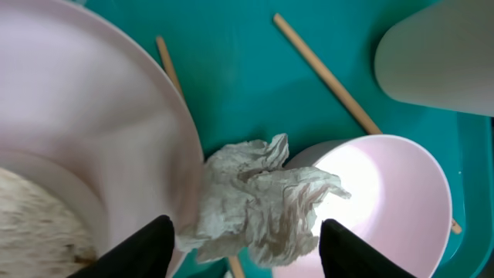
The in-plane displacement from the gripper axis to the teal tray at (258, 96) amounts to 0.7 centimeters to the right and 2.5 centimeters up.
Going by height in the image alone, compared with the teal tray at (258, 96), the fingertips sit lower.
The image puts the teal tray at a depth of 16.4 centimeters.
